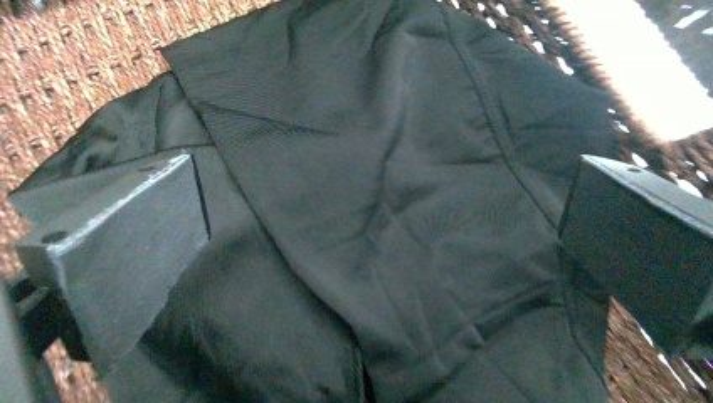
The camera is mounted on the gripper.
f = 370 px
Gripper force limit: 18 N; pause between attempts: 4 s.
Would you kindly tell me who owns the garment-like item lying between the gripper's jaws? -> I'm sorry, but I can't tell who owns it from a photo.
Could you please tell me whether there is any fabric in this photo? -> Yes, there is.
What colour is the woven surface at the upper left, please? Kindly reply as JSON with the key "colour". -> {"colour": "brown"}
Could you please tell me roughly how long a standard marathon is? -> A standard marathon is about 42.2 kilometres long.
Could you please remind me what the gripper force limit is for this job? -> It is 18 N.
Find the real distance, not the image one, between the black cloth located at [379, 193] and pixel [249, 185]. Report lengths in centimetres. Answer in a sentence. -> Measured point to point, the black cloth located at [379, 193] and pixel [249, 185] are 4.8 cm apart.
